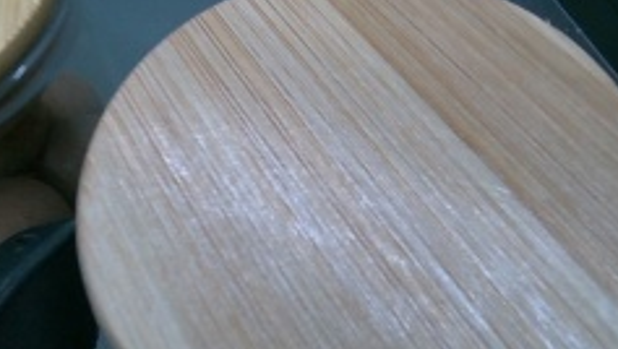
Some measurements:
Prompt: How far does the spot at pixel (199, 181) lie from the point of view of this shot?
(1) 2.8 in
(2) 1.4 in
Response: (1)

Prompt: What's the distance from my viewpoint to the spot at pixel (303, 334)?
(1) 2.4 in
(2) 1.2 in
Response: (1)

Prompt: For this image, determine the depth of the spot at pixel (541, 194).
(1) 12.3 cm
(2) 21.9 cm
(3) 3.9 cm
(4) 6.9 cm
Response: (4)

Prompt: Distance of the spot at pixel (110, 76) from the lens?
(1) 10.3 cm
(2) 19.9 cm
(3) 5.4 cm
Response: (2)

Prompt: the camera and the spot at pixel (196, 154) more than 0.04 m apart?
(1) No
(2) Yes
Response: (2)

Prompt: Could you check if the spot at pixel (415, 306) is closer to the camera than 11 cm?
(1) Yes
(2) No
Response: (1)

